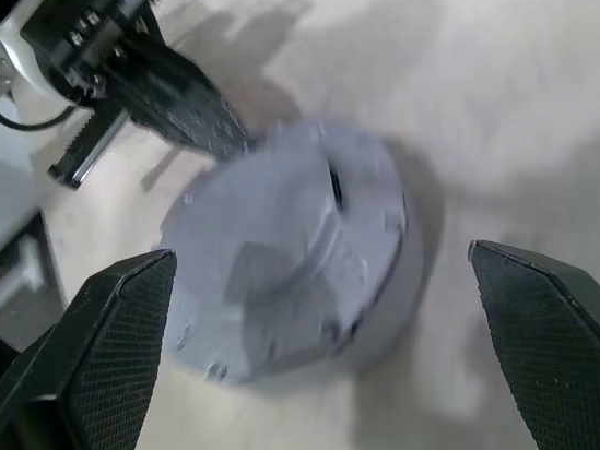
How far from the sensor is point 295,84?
23.1cm

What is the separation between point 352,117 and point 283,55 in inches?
2.95

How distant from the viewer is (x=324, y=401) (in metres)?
0.147

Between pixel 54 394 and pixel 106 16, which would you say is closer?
pixel 54 394

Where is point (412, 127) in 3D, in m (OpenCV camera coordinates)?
(0.047, -0.041, 0.184)

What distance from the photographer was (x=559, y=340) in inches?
2.78

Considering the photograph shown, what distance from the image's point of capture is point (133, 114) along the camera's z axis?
0.165 meters

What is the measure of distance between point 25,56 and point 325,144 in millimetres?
122

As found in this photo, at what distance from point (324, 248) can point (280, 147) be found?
4.4 cm

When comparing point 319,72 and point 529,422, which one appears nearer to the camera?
point 529,422

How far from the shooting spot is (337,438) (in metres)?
0.140

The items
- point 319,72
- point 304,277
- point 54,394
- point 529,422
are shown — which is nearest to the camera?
point 54,394

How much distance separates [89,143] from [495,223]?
164 millimetres

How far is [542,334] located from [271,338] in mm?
69

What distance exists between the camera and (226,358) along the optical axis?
0.409 feet

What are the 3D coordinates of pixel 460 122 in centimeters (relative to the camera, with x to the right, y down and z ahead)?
(6.4, -4.1, 17.4)

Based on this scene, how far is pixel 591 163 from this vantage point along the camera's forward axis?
0.144 metres

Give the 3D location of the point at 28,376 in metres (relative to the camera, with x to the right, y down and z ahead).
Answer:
(-0.037, 0.021, 0.057)

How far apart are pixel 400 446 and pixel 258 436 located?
5.0cm

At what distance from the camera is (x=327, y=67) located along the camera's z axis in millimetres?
227

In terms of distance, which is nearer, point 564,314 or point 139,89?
point 564,314

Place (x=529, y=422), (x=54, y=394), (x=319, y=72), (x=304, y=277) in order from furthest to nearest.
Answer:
1. (x=319, y=72)
2. (x=304, y=277)
3. (x=529, y=422)
4. (x=54, y=394)

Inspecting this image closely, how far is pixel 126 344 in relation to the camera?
71 mm
